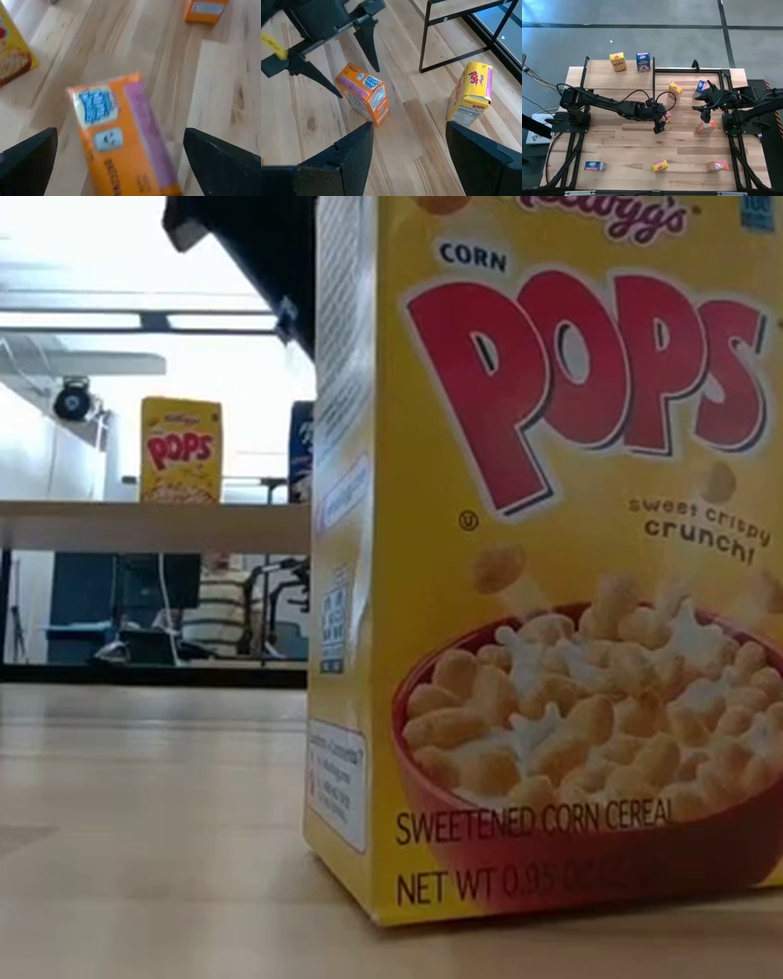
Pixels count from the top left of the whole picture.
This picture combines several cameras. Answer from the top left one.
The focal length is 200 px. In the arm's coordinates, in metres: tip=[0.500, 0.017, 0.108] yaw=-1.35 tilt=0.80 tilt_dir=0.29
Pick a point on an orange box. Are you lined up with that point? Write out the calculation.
Orange box: pixel (122, 144)
Where the gripper would land if lowered straight down: (123, 137)
Gap right in the picture ≈ -0.001 m
Gap up in the picture ≈ -0.007 m
Picture right, in the arm's axes = (cos(yaw), sin(yaw)) = (cos(-1.35), sin(-1.35)) = (0.219, -0.976)
Picture up, in the arm's axes = (-sin(yaw), cos(yaw)) = (0.976, 0.219)
Move = gap right × picture right + gap up × picture up = -0.001 × (0.219, -0.976) + (-0.007) × (0.976, 0.219) = (-0.007, -0.001) m
Goal = tip + move = (0.500, 0.017) + (-0.007, -0.001) = (0.493, 0.016) m
Length of the move = √((-0.007)² + (-0.001)²) = 0.007 m
Lined up (within 0.02 m)? 0.007 < 0.02, so yes
